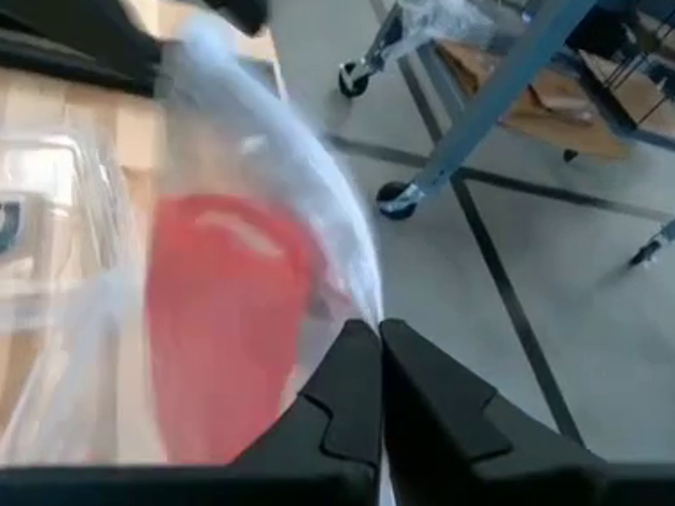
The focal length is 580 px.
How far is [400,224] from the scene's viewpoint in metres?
1.831

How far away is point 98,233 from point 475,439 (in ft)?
1.366

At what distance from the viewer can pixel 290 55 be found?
2191 mm

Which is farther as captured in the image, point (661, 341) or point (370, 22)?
point (370, 22)

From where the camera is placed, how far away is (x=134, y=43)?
0.483ft

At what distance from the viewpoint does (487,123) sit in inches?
60.11

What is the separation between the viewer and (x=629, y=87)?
2.076m

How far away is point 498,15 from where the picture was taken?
1.785 m

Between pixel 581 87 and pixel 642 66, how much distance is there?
1.377 feet

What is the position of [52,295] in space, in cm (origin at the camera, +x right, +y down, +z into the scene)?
(-19.3, 2.9, 38.4)

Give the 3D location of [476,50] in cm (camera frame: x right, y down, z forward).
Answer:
(39.6, -57.7, 165.9)

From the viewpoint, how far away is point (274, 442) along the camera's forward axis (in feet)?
0.205

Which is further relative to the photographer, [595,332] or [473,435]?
[595,332]

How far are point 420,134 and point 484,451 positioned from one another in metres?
2.259

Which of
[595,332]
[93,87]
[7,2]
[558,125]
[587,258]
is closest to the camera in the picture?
[7,2]

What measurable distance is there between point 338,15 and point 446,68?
1.133 m

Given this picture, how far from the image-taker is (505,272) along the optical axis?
1925 millimetres
